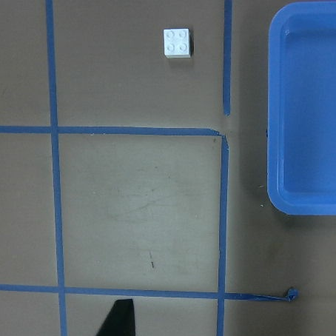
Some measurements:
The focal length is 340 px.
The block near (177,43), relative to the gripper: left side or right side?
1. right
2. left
2

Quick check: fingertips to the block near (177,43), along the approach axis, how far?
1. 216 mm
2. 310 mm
2

